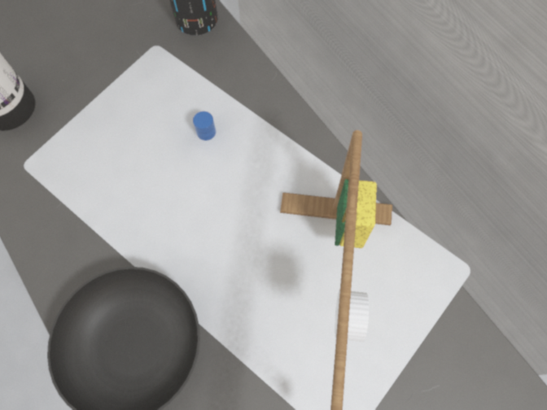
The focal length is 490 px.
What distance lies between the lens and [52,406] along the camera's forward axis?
134.8 centimetres

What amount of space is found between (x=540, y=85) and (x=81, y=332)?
75.8 cm

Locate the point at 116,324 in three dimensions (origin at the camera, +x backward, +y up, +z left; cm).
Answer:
(-66.7, -16.3, 21.2)

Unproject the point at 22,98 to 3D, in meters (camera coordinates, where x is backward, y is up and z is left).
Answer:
(-0.763, 0.166, 0.391)

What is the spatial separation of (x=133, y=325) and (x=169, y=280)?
89 mm

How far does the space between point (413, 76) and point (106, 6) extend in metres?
0.613

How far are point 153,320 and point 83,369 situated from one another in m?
0.105

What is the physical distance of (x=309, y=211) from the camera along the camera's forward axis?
0.715 meters

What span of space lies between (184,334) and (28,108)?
446mm

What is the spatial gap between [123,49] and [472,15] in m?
0.579

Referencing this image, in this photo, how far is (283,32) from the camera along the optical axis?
4.760 feet

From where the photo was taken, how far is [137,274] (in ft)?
2.161

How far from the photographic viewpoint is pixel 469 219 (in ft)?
3.780

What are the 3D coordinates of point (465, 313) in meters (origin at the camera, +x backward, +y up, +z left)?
(-0.671, -0.147, -0.258)

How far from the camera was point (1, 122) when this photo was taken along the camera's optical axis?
76.4cm

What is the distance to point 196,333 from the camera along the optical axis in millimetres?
628

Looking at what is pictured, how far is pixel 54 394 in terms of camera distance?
1.359 metres

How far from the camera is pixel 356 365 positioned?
0.648 m

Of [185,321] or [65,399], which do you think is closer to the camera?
[65,399]
